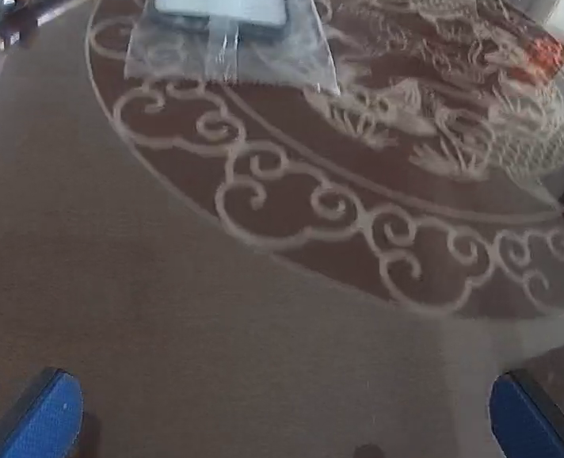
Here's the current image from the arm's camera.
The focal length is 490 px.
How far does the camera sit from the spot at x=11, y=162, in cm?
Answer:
16.2 centimetres
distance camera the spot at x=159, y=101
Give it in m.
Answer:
0.194 metres
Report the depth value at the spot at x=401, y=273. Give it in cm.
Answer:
17.1 centimetres
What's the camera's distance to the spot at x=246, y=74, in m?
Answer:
0.214 metres
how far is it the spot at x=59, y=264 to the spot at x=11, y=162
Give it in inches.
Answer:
2.0 inches
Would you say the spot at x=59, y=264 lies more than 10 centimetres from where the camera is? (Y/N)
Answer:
Y
